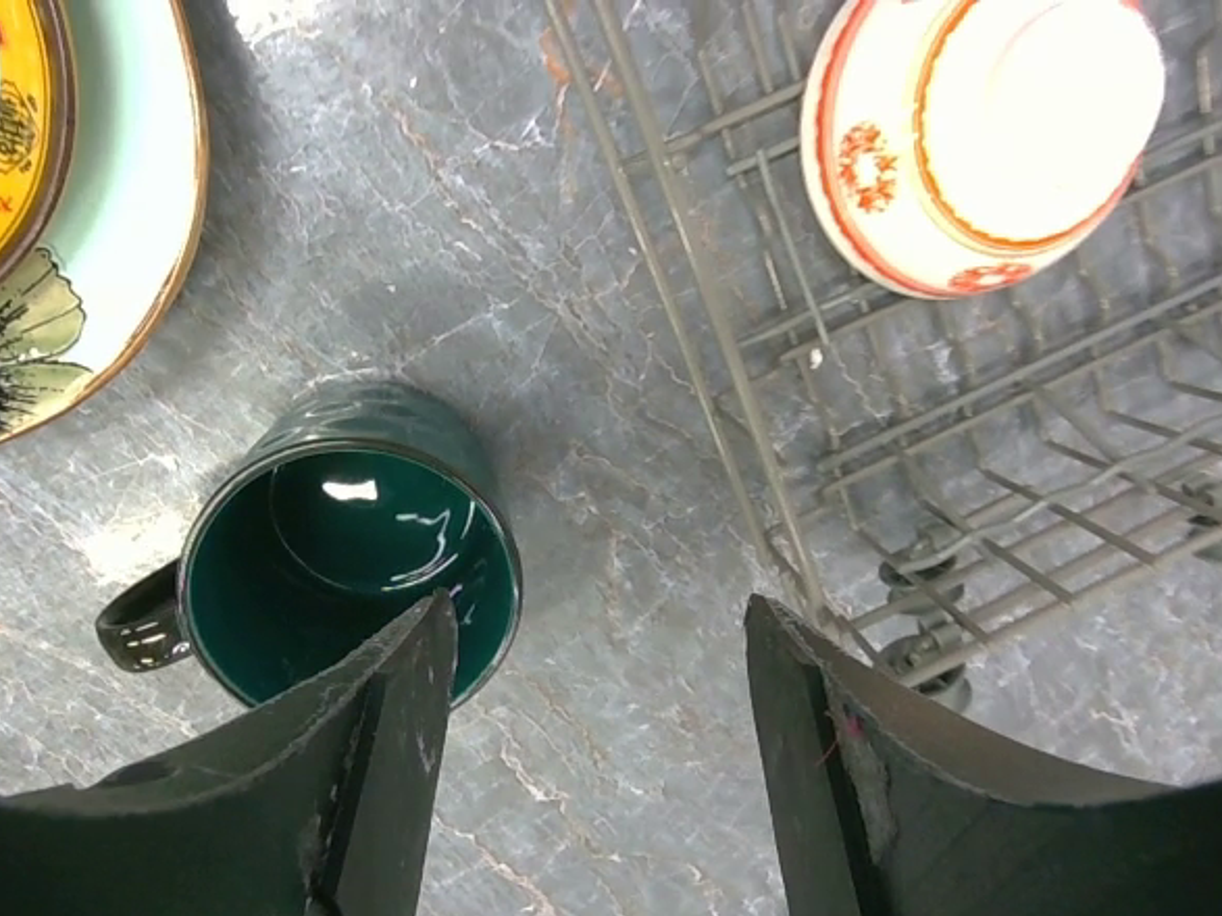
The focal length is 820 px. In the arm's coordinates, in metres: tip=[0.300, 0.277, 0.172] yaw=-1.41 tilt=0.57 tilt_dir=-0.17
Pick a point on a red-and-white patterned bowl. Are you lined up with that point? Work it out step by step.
Red-and-white patterned bowl: at (977, 130)
Spot straight below the gripper: (513, 421)
Gap right in the image ≈ 0.127 m
Gap up in the image ≈ 0.093 m
Image right, in the arm's axes = (cos(yaw), sin(yaw)) = (cos(-1.41), sin(-1.41)) = (0.160, -0.987)
Image up, in the arm's axes = (-sin(yaw), cos(yaw)) = (0.987, 0.160)
Move = gap right × image right + gap up × image up = 0.127 × (0.160, -0.987) + 0.093 × (0.987, 0.160) = (0.112, -0.110) m
Target = tip + move = (0.300, 0.277) + (0.112, -0.110) = (0.412, 0.167) m
Length of the move = √(0.112² + (-0.110)²) = 0.157 m
Lined up (within 0.02 m)? 0.157 ≥ 0.02, so no
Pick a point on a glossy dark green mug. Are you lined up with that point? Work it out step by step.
Glossy dark green mug: at (361, 509)
Spot straight below the gripper: (513, 421)
Gap right in the image ≈ -0.056 m
Gap up in the image ≈ -0.027 m
Image right, in the arm's axes = (cos(yaw), sin(yaw)) = (cos(-1.41), sin(-1.41)) = (0.160, -0.987)
Image up, in the arm's axes = (-sin(yaw), cos(yaw)) = (0.987, 0.160)
Move = gap right × image right + gap up × image up = -0.056 × (0.160, -0.987) + (-0.027) × (0.987, 0.160) = (-0.036, 0.051) m
Target = tip + move = (0.300, 0.277) + (-0.036, 0.051) = (0.264, 0.328) m
Length of the move = √((-0.036)² + 0.051²) = 0.062 m
Lined up (within 0.02 m)? 0.062 ≥ 0.02, so no
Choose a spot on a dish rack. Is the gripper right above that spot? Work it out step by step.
Dish rack: at (954, 469)
Spot straight below the gripper: (513, 421)
Gap right in the image ≈ 0.181 m
Gap up in the image ≈ -0.029 m
Image right, in the arm's axes = (cos(yaw), sin(yaw)) = (cos(-1.41), sin(-1.41)) = (0.160, -0.987)
Image up, in the arm's axes = (-sin(yaw), cos(yaw)) = (0.987, 0.160)
Move = gap right × image right + gap up × image up = 0.181 × (0.160, -0.987) + (-0.029) × (0.987, 0.160) = (0.000, -0.183) m
Target = tip + move = (0.300, 0.277) + (0.000, -0.183) = (0.300, 0.094) m
Length of the move = √(0.000² + (-0.183)²) = 0.183 m
Lined up (within 0.02 m)? 0.183 ≥ 0.02, so no
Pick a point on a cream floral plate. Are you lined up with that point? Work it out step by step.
Cream floral plate: at (69, 317)
Spot straight below the gripper: (513, 421)
Gap right in the image ≈ -0.127 m
Gap up in the image ≈ 0.045 m
Image right, in the arm's axes = (cos(yaw), sin(yaw)) = (cos(-1.41), sin(-1.41)) = (0.160, -0.987)
Image up, in the arm's axes = (-sin(yaw), cos(yaw)) = (0.987, 0.160)
Move = gap right × image right + gap up × image up = -0.127 × (0.160, -0.987) + 0.045 × (0.987, 0.160) = (0.024, 0.133) m
Target = tip + move = (0.300, 0.277) + (0.024, 0.133) = (0.324, 0.410) m
Length of the move = √(0.024² + 0.133²) = 0.135 m
Lined up (within 0.02 m)? 0.135 ≥ 0.02, so no
